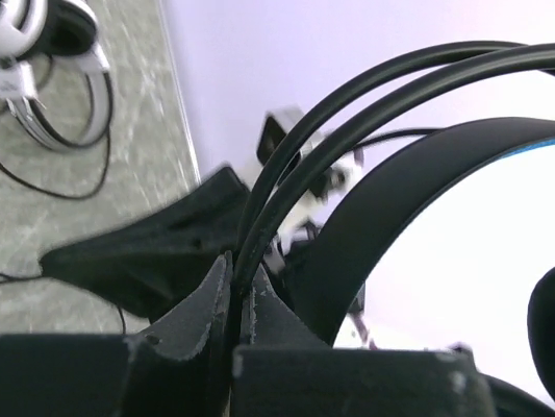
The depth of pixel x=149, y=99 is 0.70m.
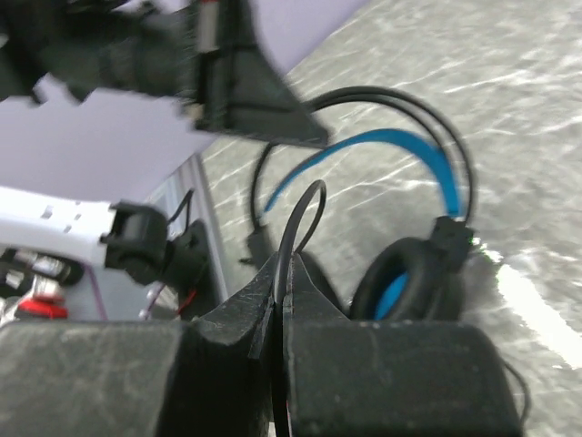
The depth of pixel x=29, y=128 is 0.60m.
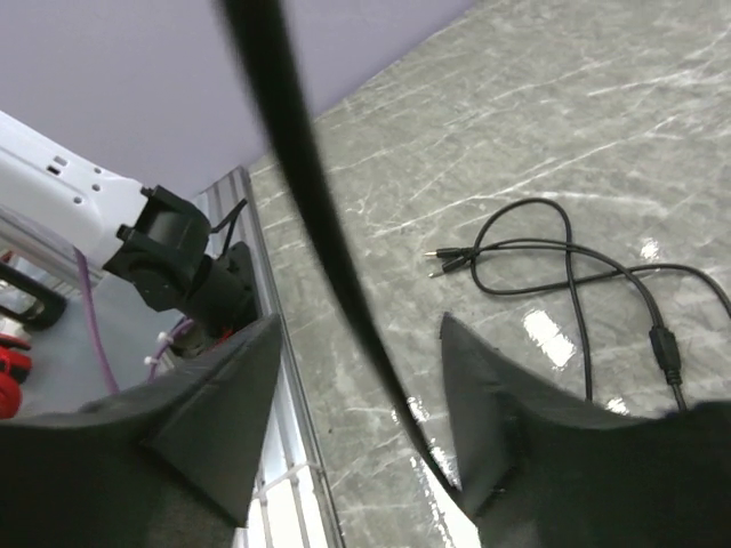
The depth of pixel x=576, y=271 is 0.33m.
